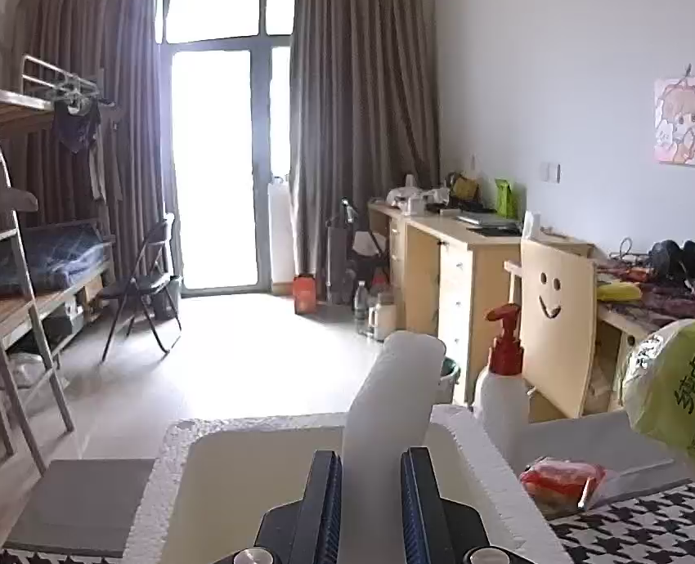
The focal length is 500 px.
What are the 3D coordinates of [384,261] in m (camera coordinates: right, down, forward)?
(0.236, -0.128, 3.208)

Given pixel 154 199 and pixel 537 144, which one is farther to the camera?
pixel 154 199

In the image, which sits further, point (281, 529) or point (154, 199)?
point (154, 199)

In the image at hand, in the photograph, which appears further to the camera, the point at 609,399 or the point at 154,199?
the point at 154,199

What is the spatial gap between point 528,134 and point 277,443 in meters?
2.474

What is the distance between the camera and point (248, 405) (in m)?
2.175

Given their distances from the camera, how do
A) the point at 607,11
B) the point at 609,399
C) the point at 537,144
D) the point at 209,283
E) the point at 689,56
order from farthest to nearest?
the point at 209,283 > the point at 537,144 > the point at 607,11 > the point at 689,56 > the point at 609,399

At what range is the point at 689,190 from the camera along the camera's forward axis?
1.340 meters

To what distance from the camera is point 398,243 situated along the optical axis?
9.391 feet

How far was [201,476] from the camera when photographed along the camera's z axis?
246mm

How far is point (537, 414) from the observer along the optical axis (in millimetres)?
1433

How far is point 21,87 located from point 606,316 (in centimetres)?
256.4

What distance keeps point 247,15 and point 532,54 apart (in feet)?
7.644

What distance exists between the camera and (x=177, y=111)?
3.584 metres

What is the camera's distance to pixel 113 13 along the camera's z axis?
3.128 metres

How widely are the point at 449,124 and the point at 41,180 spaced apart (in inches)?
121.62

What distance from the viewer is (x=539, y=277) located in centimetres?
127.4

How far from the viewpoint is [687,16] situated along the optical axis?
1206mm

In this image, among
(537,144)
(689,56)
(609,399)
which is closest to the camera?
(609,399)

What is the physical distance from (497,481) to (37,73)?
310.2cm

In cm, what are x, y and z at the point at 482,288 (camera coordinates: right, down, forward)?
(50.3, 2.2, 184.7)

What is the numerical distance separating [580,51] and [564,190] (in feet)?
2.125

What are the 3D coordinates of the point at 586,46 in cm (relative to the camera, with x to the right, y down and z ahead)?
(98.4, -102.3, 179.3)
